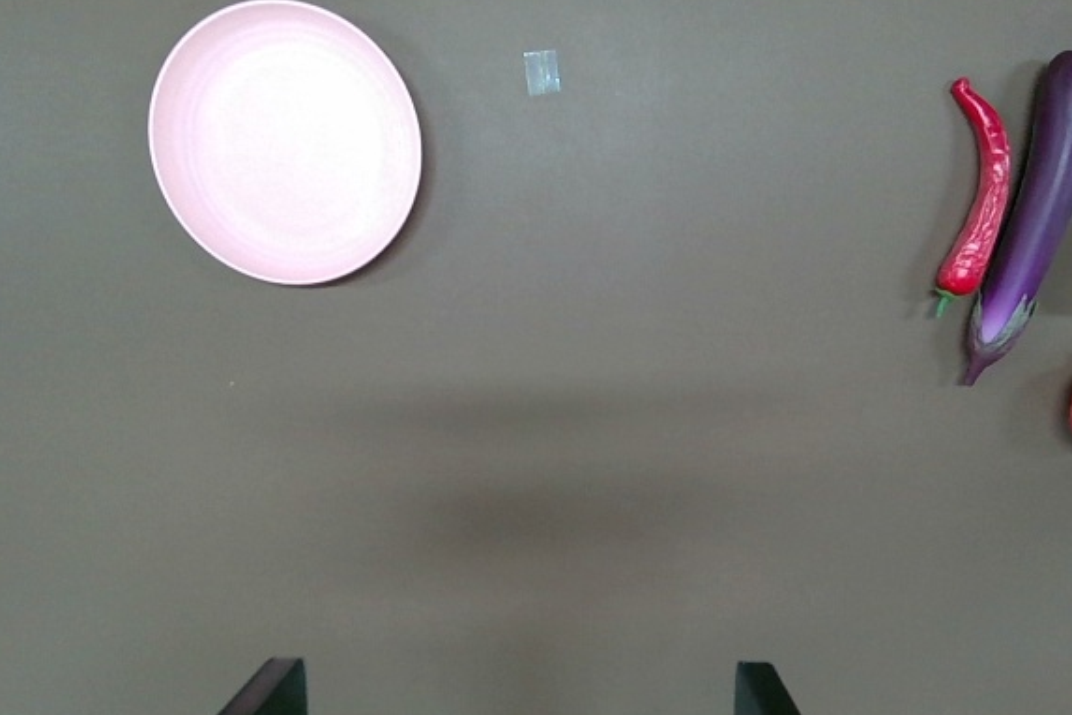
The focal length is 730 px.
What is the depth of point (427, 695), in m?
0.667
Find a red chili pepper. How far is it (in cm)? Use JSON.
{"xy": [960, 274], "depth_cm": 55.4}
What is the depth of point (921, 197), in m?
0.563
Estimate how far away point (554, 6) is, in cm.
53.0
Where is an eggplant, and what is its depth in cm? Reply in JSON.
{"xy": [1069, 94], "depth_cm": 51.2}
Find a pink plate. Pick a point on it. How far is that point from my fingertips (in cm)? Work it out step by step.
Where the fingertips would meet: at (523, 677), depth ≈ 16.4 cm
Pink plate: at (283, 124), depth ≈ 54.3 cm
Forward = object depth - fingertip depth = 54.3 - 16.4 = 37.9 cm
Right of the fingertips ≈ -20.5 cm
Down from the fingertips ≈ -27.2 cm
Total distance = √(forward² + right² + down²) = √(37.9² + (-20.5)² + (-27.2)²) = 51.0 cm
